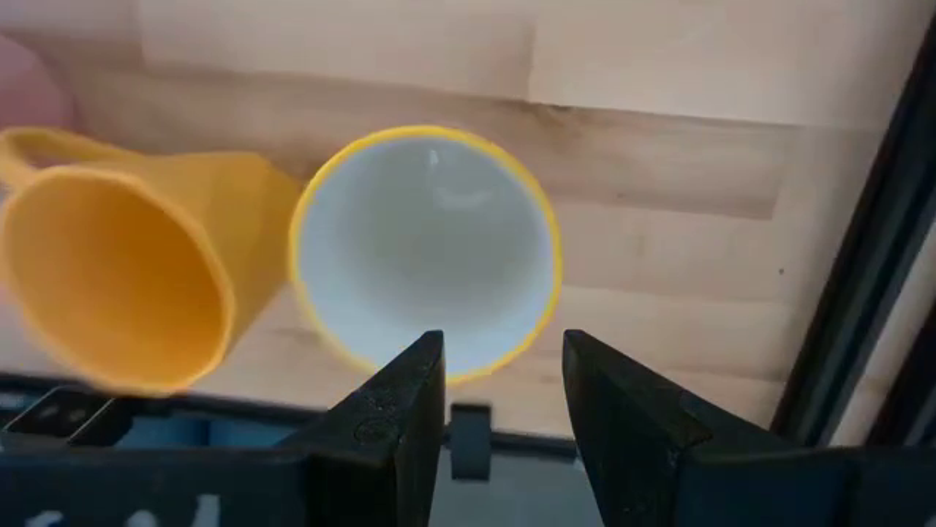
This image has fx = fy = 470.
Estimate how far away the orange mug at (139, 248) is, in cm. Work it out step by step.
True size ≈ 8.7 cm
Edges: (122, 391), (151, 155)
Size in pixels = √((151 - 122)² + (391 - 155)²) = 238 px
Distance = focal length · true size / size in pixels = 470 · 8.7 / 238 = 17.2 cm
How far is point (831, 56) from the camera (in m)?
0.202
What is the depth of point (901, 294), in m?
0.226
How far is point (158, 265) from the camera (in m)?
0.195
